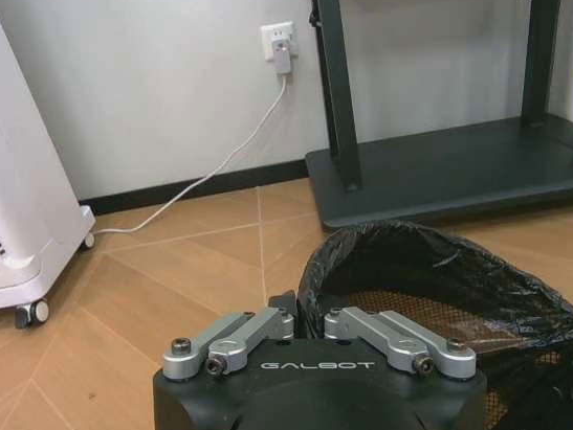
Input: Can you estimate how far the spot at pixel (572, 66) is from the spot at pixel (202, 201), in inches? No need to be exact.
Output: 41 in
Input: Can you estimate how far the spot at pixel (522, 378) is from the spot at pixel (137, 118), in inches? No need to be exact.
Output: 43 in
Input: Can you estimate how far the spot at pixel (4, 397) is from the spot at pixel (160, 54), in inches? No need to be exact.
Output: 32 in
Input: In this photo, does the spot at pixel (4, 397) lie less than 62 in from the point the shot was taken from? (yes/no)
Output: yes
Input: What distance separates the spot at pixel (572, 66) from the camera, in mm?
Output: 1020 mm
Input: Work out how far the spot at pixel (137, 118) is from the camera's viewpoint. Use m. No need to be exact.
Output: 1.12 m
